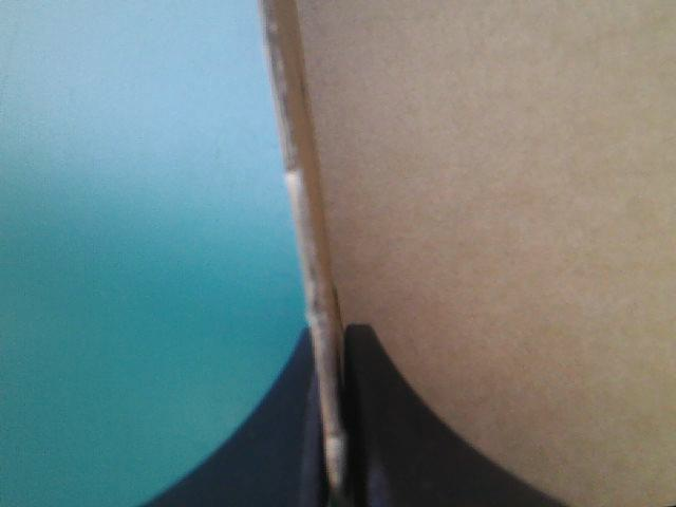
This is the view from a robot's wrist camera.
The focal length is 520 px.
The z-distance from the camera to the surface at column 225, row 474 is 0.06 m.
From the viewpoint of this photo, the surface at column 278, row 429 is 0.08 m away.
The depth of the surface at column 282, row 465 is 0.07 m.
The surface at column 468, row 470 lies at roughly 0.07 m from the camera.
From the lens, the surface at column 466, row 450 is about 0.07 m away.
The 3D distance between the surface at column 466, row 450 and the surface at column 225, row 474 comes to 0.03 m.
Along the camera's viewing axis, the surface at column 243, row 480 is 0.06 m out.
